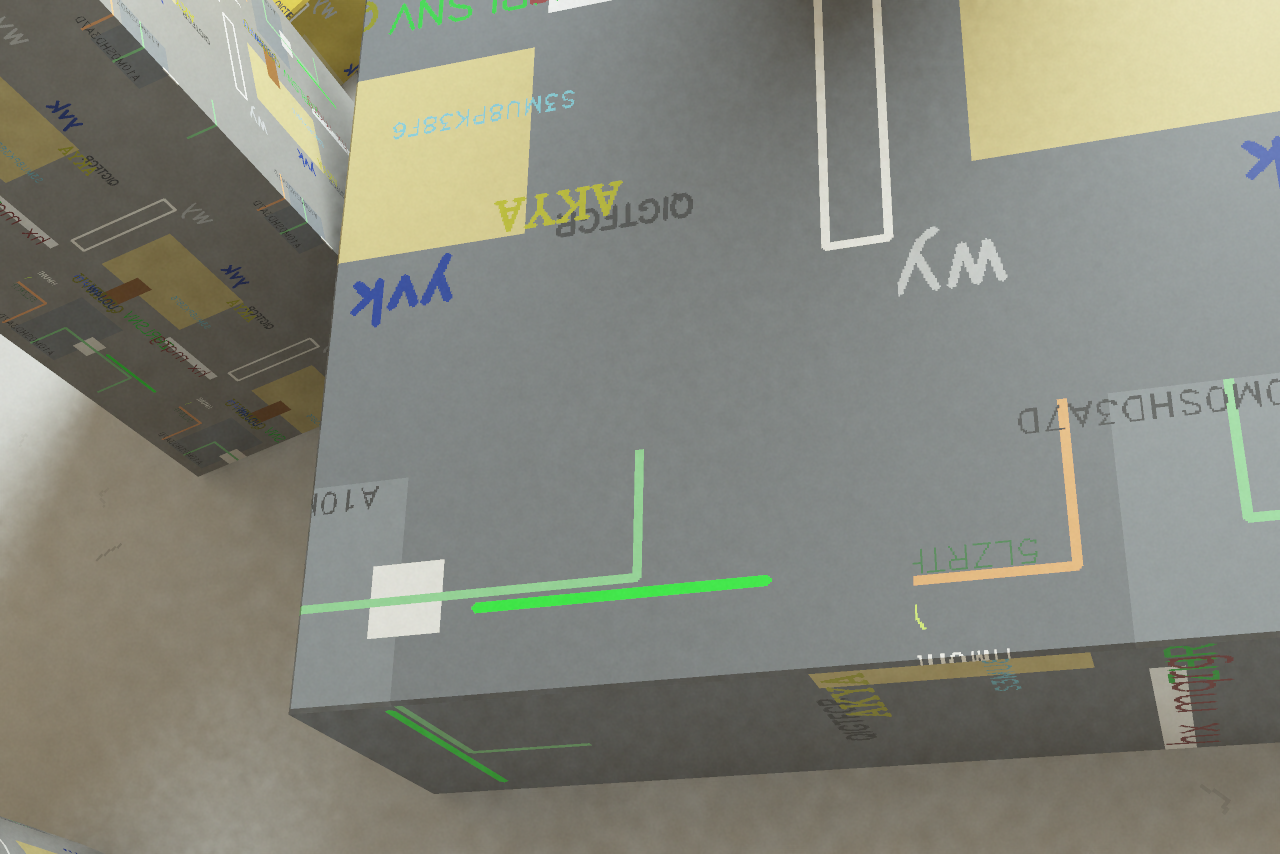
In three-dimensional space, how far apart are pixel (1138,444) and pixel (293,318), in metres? About 0.19 meters.
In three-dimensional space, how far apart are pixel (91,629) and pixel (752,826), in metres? About 0.17 meters.
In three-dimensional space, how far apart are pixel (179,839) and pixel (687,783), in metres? About 0.12 meters.
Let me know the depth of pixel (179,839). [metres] Its depth is about 0.38 meters.
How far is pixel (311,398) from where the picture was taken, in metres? Pixel (311,398) sits about 0.41 meters away.
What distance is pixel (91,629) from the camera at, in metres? That's 0.41 meters.
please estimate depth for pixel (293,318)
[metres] The depth is 0.38 meters.
